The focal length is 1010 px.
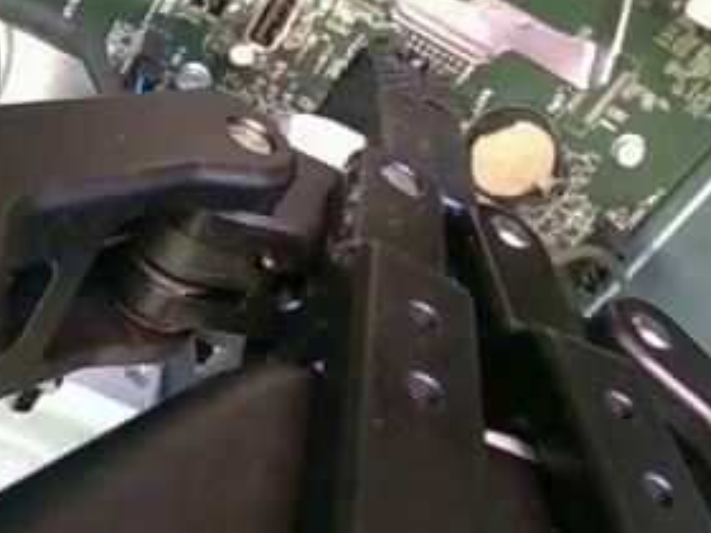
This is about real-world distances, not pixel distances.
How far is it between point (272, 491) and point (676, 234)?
0.182 meters

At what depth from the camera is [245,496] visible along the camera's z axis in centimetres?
7.4

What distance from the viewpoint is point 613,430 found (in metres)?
0.092

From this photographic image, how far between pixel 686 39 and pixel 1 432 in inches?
6.28

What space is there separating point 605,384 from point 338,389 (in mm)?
31

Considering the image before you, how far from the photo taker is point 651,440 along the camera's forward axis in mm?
94

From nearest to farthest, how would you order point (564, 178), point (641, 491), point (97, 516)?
point (97, 516), point (641, 491), point (564, 178)

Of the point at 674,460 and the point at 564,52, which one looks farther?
the point at 564,52

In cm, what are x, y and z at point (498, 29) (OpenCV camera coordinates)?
(3.1, -5.1, 21.5)

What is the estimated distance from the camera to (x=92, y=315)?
10.8cm

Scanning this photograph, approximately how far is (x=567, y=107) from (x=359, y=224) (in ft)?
0.421

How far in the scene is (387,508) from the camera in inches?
2.73

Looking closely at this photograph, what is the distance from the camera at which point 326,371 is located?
0.086 metres

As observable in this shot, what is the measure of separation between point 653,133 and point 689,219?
0.022m

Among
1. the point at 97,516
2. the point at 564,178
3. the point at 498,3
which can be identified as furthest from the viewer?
the point at 564,178

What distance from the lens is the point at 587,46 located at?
21.8 cm

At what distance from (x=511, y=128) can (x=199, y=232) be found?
0.415 ft

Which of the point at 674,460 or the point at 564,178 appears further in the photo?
the point at 564,178

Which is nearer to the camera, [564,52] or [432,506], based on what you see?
[432,506]

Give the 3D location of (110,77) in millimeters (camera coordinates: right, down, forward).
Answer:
(-51, -39, 204)

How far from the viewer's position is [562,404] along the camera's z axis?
94 millimetres

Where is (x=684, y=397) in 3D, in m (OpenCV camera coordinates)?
(0.035, 0.014, 0.111)

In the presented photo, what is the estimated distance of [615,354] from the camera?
0.106 metres
